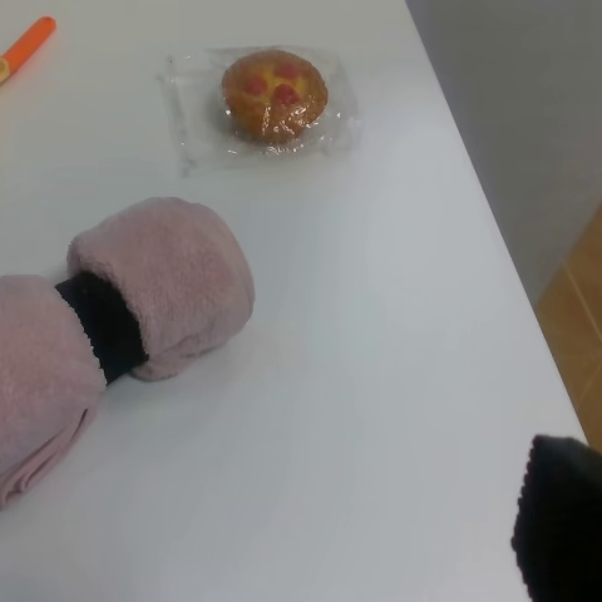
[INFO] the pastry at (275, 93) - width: 2.8 in
